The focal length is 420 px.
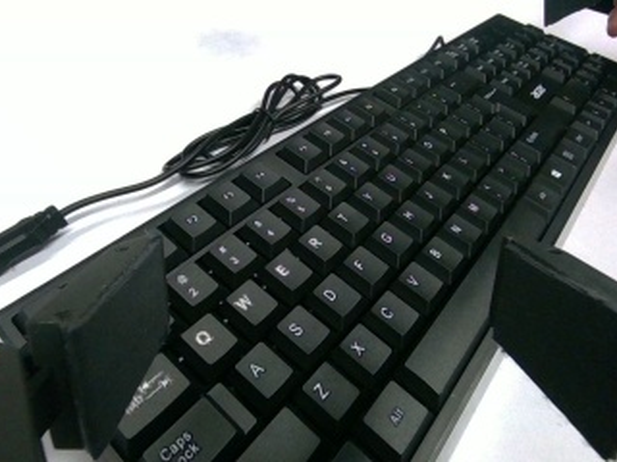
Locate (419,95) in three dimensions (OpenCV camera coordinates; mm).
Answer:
(68, -84, 260)

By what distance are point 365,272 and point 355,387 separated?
0.04m

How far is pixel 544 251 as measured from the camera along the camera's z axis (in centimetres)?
8.6

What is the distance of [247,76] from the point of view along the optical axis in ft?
0.92

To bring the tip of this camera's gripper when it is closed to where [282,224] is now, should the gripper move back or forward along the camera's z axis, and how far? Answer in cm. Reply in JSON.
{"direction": "forward", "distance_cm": 5.3}

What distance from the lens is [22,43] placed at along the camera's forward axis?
0.872 ft

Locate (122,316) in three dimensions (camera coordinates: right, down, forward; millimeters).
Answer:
(-33, 15, 73)

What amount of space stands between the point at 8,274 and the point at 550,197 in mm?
244

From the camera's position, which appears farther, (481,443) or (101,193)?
(101,193)

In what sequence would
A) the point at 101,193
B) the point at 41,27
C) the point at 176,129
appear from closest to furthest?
the point at 101,193 → the point at 176,129 → the point at 41,27

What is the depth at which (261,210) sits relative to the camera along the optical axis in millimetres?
172

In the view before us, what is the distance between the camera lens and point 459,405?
0.14 metres

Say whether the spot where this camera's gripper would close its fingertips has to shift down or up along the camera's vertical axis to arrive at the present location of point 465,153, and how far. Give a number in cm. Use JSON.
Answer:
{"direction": "up", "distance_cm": 4.8}

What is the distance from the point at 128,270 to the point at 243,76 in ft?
0.76

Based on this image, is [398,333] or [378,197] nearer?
[398,333]

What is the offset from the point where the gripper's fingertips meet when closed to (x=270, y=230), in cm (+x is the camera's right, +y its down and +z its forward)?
(-2.0, -0.8, 5.0)

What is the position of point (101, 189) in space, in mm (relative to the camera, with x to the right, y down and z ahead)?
(-97, -19, 192)

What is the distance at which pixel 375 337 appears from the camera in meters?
0.14

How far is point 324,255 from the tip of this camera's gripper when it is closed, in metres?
0.05

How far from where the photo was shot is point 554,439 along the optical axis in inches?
5.80

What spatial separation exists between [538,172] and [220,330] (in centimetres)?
18.7

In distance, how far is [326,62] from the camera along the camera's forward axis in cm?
30.5

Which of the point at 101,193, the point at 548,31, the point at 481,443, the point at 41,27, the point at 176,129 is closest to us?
the point at 481,443

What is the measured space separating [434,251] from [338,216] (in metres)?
0.04

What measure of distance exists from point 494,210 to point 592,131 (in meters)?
0.12

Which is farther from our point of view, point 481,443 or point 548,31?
point 548,31

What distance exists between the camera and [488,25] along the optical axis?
34.9 centimetres
